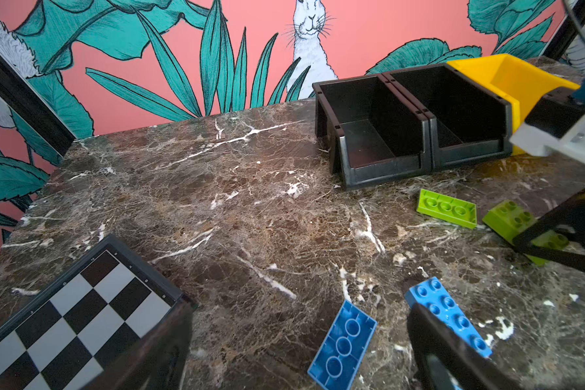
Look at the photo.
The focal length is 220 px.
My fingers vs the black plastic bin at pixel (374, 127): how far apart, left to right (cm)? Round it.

right: 15 cm

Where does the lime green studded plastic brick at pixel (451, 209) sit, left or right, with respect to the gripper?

right

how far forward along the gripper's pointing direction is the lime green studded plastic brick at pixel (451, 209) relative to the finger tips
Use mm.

about 173 mm

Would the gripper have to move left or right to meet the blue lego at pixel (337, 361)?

right

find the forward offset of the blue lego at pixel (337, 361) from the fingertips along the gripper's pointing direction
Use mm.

about 42 mm

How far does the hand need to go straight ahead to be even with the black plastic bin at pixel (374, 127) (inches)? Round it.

about 14 in

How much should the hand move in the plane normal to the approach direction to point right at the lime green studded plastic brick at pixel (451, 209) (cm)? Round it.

right: 20 cm / down: 6 cm

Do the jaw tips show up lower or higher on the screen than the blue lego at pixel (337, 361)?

higher

